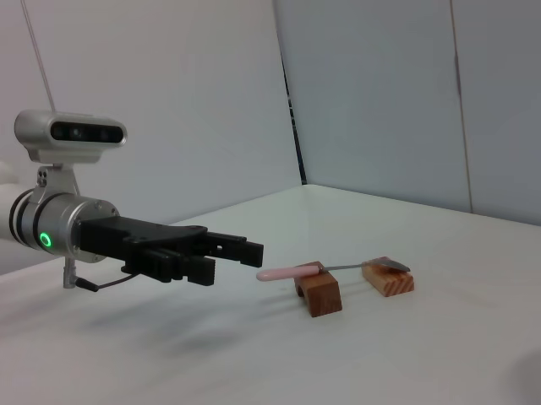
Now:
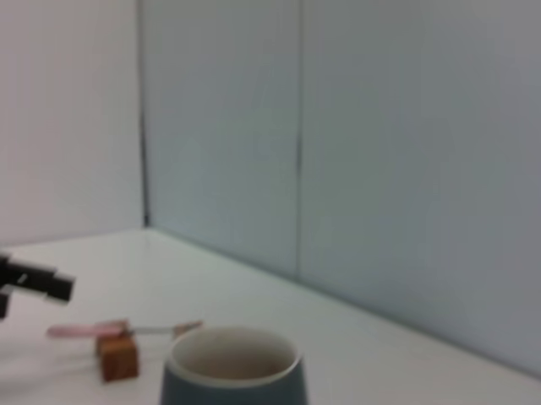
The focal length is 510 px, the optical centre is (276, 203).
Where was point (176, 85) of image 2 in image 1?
[314, 40]
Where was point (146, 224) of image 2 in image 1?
[303, 182]
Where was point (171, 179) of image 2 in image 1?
[321, 134]
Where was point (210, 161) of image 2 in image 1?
[359, 108]
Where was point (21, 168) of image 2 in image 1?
[191, 146]
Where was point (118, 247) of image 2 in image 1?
[285, 205]
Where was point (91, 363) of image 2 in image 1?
[294, 302]
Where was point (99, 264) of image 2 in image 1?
[273, 221]
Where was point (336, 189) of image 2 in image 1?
[505, 108]
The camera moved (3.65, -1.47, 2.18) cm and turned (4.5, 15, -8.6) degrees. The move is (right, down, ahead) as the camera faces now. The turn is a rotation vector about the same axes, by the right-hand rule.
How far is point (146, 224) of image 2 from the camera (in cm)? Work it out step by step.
In image 1: (303, 182)
Lens distortion: small
With the camera's turn undone = (303, 182) rotated by (-4.5, -15, 8.6) degrees = (168, 216)
Shift in x = 168 - 146 = 22 px
Pixels from centre = 168 - 276 = -108 px
Depth = (focal length * move right - pixels from centre * move ahead) / shift = (510 * 3.65 - (-108) * 2.18) / 22 = (1861.5 - (-235.44)) / 22 = 2096.94 / 22 = 95.3 cm
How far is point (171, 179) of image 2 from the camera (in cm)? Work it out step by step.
In image 1: (321, 134)
Lens distortion: small
With the camera's turn undone = (321, 134) rotated by (-4.5, -15, 8.6) degrees = (194, 172)
Shift in x = 194 - 171 = 23 px
Pixels from centre = 194 - 276 = -82 px
Depth = (focal length * move right - pixels from centre * move ahead) / shift = (510 * 3.65 - (-82) * 2.18) / 23 = (1861.5 - (-178.76)) / 23 = 2040.26 / 23 = 88.7 cm
